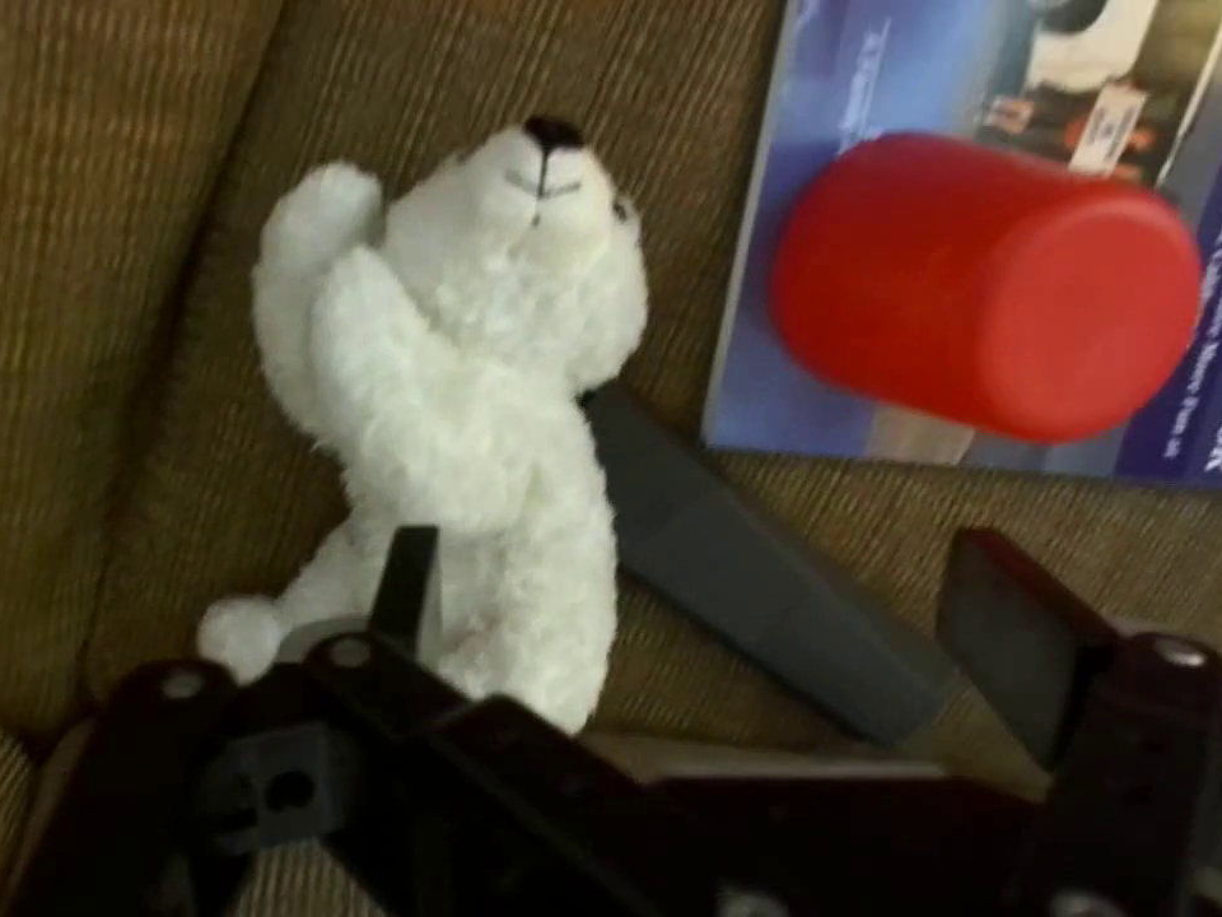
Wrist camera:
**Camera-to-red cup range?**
20.1 centimetres

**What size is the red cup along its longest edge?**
10.2 centimetres

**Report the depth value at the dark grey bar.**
29.5 centimetres

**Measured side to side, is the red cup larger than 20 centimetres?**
no

